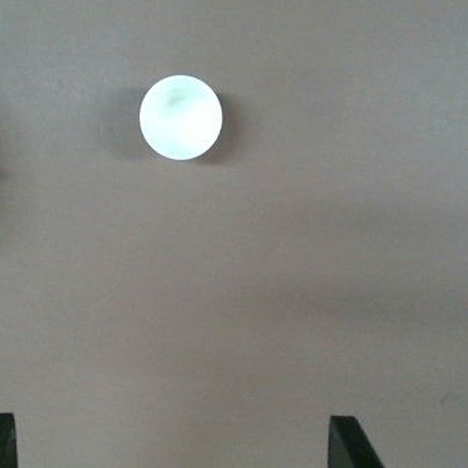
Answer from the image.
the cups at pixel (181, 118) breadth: 3.0 inches
